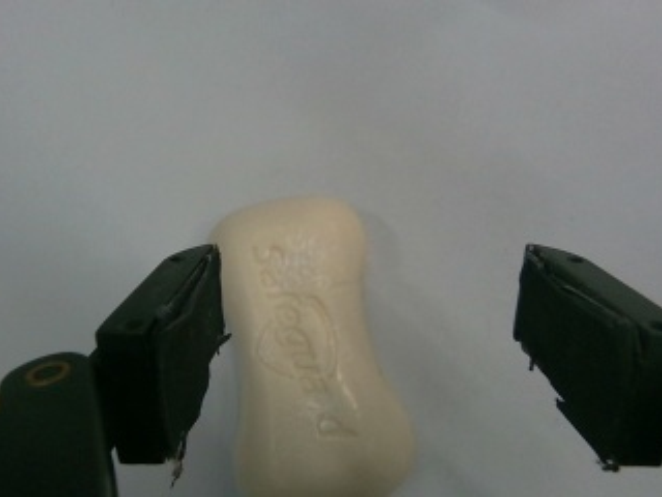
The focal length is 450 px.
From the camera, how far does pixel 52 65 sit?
18.3 cm

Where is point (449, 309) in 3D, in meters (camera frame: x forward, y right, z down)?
(0.159, 0.042, 0.022)

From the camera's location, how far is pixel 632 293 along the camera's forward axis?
0.251ft

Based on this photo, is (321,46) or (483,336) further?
(321,46)

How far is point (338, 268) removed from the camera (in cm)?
13.8

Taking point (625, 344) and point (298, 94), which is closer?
point (625, 344)

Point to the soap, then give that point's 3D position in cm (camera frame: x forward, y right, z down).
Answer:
(317, 344), at (12.8, -0.4, 2.7)

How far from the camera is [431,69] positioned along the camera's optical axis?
18.5cm

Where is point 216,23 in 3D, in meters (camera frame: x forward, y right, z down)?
(0.190, -0.049, -0.095)

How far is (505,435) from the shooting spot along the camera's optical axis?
148 mm

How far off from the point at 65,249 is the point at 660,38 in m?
0.26

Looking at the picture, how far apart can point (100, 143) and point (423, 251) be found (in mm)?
130

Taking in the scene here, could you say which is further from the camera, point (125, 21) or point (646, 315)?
point (125, 21)

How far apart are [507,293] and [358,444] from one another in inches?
3.05

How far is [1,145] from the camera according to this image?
0.17 metres

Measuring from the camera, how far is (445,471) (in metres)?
0.14

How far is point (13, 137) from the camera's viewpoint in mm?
173

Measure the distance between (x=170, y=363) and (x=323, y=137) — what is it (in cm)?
12.4
